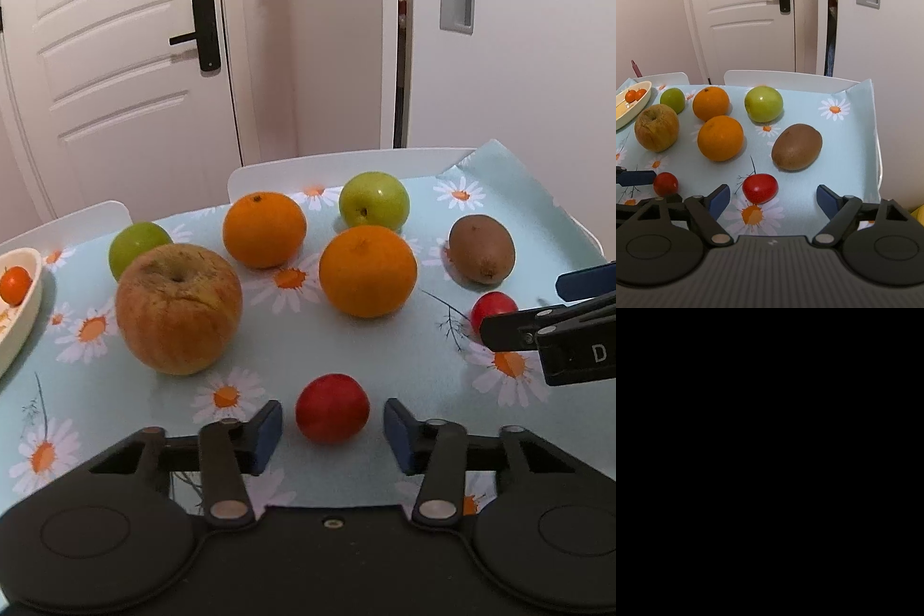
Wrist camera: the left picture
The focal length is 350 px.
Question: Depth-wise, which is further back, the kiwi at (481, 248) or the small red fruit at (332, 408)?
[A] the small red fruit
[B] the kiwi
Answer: [B] the kiwi

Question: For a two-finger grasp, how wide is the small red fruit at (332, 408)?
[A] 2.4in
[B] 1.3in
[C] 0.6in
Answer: [B] 1.3in

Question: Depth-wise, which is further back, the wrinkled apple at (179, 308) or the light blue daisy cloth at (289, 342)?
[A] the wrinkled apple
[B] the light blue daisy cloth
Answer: [B] the light blue daisy cloth

